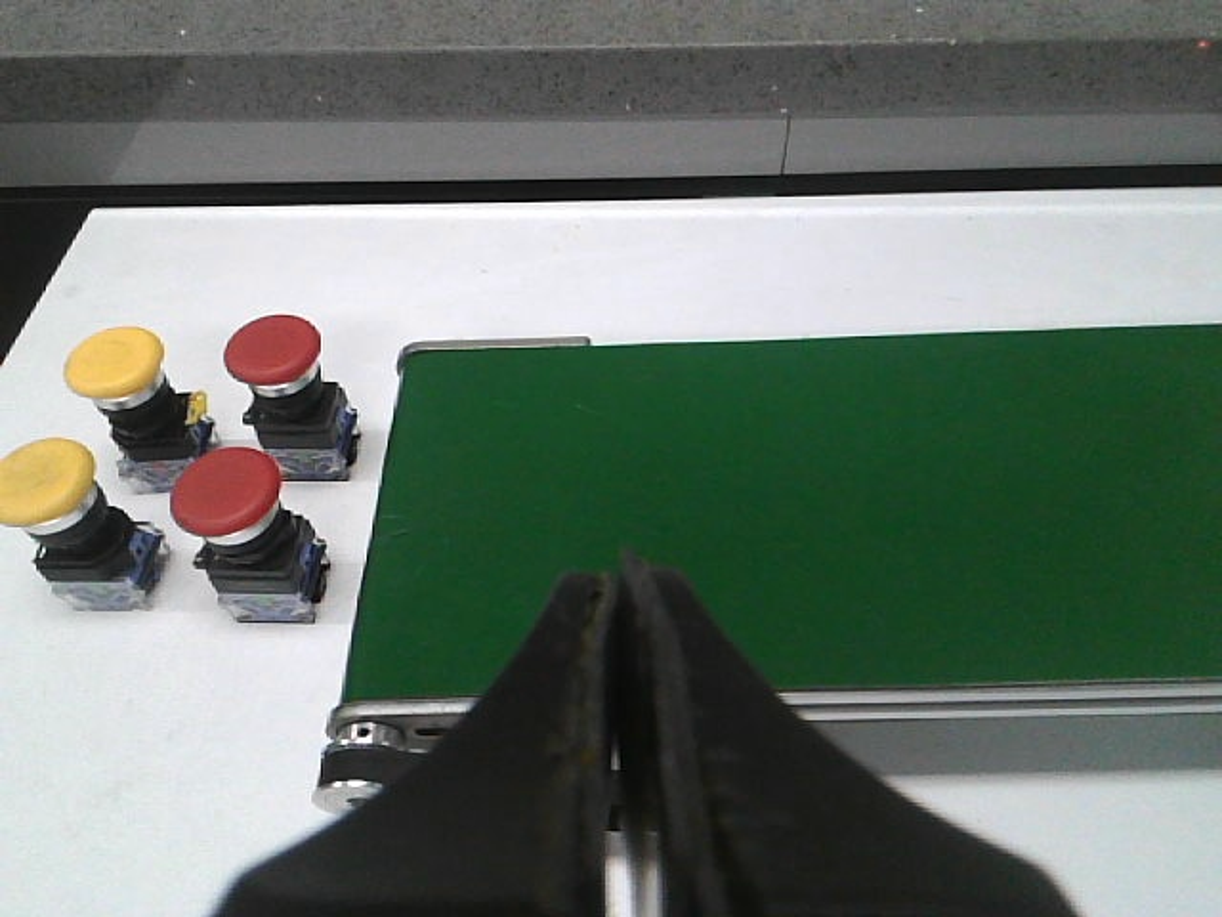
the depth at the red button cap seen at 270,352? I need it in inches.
14.9 in
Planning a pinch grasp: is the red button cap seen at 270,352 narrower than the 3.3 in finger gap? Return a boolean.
true
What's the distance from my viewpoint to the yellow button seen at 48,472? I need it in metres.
0.339 m
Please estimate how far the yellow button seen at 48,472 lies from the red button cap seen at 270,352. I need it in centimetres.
8.8 cm
